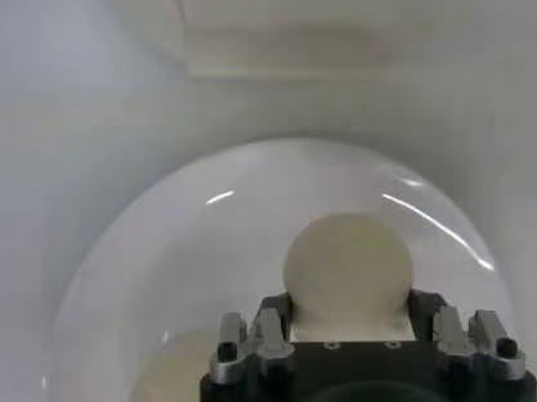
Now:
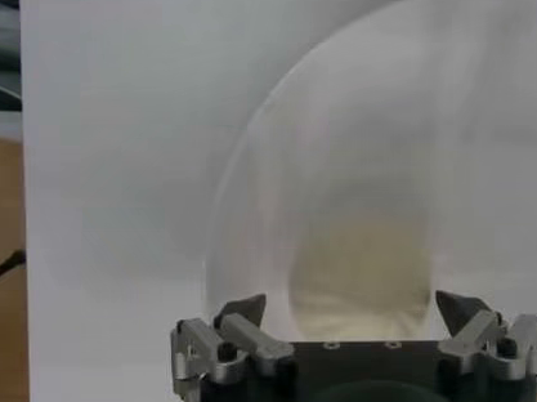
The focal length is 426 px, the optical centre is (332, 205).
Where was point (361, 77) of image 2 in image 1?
[165, 227]
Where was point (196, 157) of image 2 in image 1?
[36, 312]
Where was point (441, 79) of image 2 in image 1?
[233, 214]
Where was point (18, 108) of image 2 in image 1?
out of view
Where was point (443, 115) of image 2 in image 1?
[242, 241]
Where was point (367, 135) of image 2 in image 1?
[182, 269]
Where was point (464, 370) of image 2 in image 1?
on the gripper
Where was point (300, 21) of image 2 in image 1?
[113, 184]
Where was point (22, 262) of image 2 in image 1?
out of view
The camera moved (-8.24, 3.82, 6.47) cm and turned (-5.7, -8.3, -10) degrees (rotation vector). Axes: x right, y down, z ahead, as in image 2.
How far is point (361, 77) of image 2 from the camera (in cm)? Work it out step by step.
Same point in image 1: (165, 227)
Lens distortion: small
With the camera's turn undone = (165, 227) rotated by (5.7, 8.3, 10) degrees = (235, 162)
Shift in x = 235 − 361 = -126 px
Pixels from centre = 235 − 332 = -97 px
Depth = (focal length × move right − pixels from centre × move ahead) / shift = (426 × (-8.24) − (-97) × 6.47) / (-126) = (-3510.24 − (-627.59)) / (-126) = -2882.65 / (-126) = 22.9 cm
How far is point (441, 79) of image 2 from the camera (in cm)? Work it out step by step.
Same point in image 1: (233, 214)
Lens distortion: small
With the camera's turn undone = (233, 214) rotated by (5.7, 8.3, 10) degrees = (299, 160)
Shift in x = 299 − 441 = -142 px
Pixels from centre = 299 − 332 = -33 px
Depth = (focal length × move right − pixels from centre × move ahead) / shift = (426 × (-8.24) − (-33) × 6.47) / (-142) = (-3510.24 − (-213.51)) / (-142) = -3296.73 / (-142) = 23.2 cm
